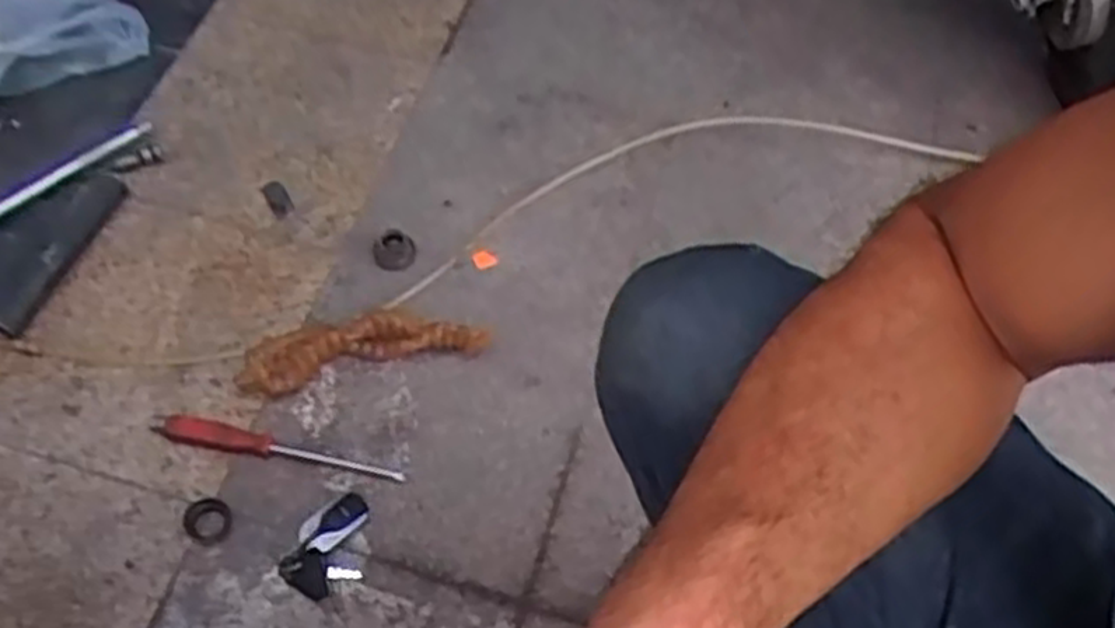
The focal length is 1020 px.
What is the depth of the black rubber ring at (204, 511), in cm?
89.9
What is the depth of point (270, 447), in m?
0.933
